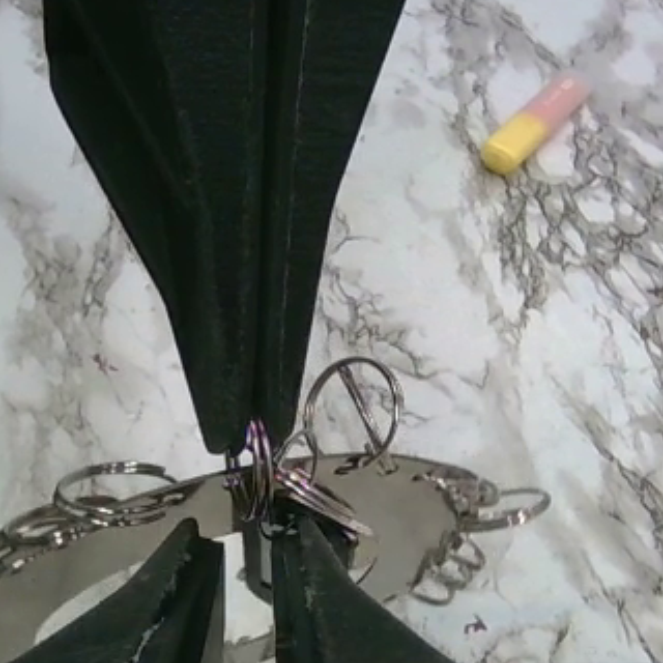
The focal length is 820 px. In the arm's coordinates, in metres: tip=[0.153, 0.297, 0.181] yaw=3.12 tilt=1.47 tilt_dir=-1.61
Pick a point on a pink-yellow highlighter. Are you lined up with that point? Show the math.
Pink-yellow highlighter: pixel (525, 133)
Spot straight below the gripper: (248, 537)
Gap right in the picture ≈ 0.164 m
Gap up in the picture ≈ 0.333 m
Picture right, in the arm's axes = (cos(yaw), sin(yaw)) = (cos(3.12), sin(3.12)) = (-1.000, 0.022)
Picture up, in the arm's axes = (-sin(yaw), cos(yaw)) = (-0.022, -1.000)
Move = gap right · picture right + gap up · picture up = 0.164 · (-1.000, 0.022) + 0.333 · (-0.022, -1.000) = (-0.171, -0.329) m
Target = tip + move = (0.153, 0.297) + (-0.171, -0.329) = (-0.018, -0.032) m
Length of the move = √((-0.171)² + (-0.329)²) = 0.371 m
Lined up (within 0.02 m)? 0.371 ≥ 0.02, so no
